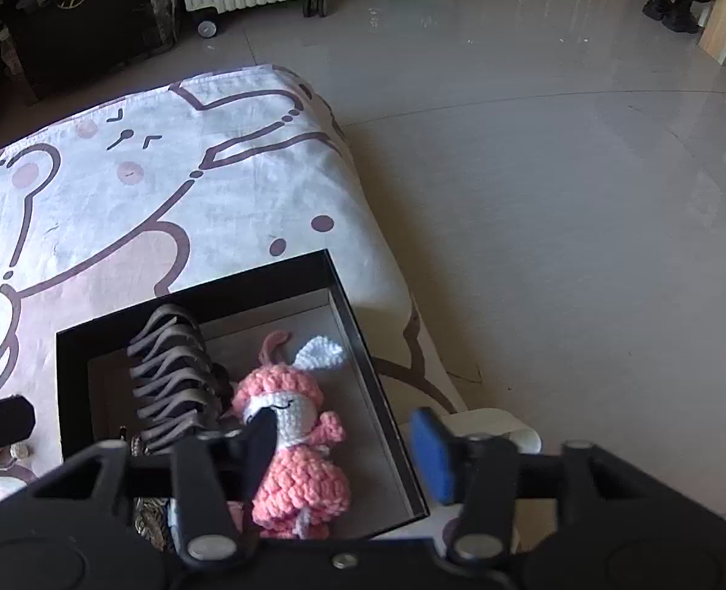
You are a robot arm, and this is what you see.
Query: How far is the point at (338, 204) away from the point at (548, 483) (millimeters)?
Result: 359 mm
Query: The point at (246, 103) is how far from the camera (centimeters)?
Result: 49.7 cm
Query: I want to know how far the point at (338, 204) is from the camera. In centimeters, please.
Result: 41.4 cm
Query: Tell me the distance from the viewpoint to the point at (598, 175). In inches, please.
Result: 27.1 in
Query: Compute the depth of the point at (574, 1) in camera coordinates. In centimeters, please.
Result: 115.3 cm
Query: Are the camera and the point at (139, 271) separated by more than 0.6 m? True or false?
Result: false
